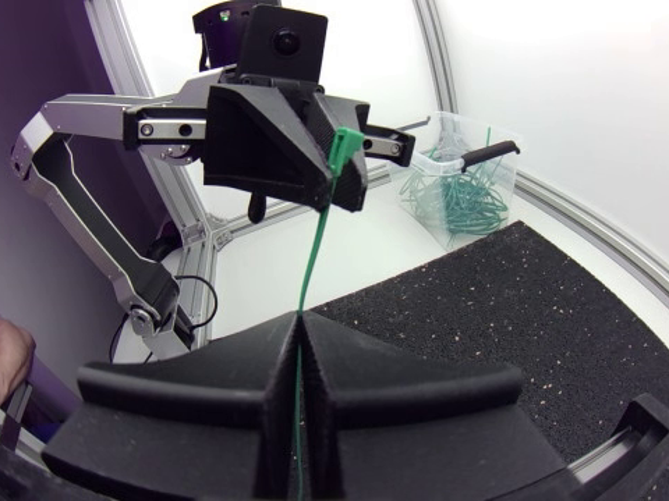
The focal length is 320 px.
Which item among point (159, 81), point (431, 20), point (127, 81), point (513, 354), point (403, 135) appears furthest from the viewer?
point (431, 20)

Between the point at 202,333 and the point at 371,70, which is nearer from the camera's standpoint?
the point at 202,333

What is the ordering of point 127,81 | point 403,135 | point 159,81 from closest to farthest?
point 403,135 → point 127,81 → point 159,81

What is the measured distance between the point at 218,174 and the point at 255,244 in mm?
600

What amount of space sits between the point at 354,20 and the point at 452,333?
692 mm

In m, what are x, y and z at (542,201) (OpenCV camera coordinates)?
(0.427, -0.093, 0.538)

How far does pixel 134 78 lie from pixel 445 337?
2.494 ft

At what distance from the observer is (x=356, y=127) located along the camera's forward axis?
122 millimetres

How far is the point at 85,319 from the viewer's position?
1235 millimetres

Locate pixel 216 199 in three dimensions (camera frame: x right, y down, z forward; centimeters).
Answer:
(-29.5, -12.7, 75.1)

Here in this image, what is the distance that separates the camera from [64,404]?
975 millimetres

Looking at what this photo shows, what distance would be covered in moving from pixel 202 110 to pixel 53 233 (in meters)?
1.612

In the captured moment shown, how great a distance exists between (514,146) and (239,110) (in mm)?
432

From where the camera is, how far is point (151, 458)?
0.115 ft

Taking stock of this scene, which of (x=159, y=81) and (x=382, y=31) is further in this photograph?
(x=382, y=31)

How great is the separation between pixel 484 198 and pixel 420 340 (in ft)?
0.866

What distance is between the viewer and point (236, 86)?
12.1cm

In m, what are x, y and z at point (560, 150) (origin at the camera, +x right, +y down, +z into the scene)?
(0.445, -0.183, 0.477)

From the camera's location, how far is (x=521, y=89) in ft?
1.645

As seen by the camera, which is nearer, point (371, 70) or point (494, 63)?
point (494, 63)

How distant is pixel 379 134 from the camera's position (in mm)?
184

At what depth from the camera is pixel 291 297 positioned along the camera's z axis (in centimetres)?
54.0

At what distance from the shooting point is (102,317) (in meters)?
1.366
